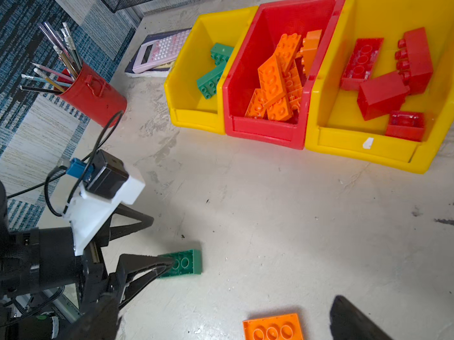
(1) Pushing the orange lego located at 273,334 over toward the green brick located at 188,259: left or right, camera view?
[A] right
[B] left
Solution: [B]
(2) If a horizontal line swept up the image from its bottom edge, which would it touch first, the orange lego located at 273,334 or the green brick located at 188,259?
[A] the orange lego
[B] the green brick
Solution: [A]
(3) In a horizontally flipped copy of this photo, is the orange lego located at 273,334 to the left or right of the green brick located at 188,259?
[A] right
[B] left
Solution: [B]
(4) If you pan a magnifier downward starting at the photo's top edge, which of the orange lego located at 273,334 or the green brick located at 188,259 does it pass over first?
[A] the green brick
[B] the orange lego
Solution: [A]
